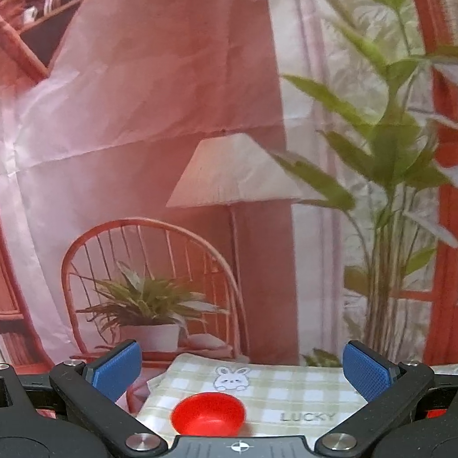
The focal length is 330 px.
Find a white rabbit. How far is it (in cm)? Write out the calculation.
Location: (228, 380)
Edge pixels: (216, 378), (248, 379)
Apparent span = √((248 - 216)² + (379 - 378)²) = 32 px
Physical span ≈ 6.5 cm
Distance = focal length · physical span / apparent span = 330 · 6.5 / 32 = 67.0 cm
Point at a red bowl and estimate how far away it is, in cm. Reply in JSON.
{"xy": [206, 412], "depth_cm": 50.7}
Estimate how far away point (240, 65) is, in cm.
46.8
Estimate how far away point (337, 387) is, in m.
0.569
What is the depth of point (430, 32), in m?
0.392
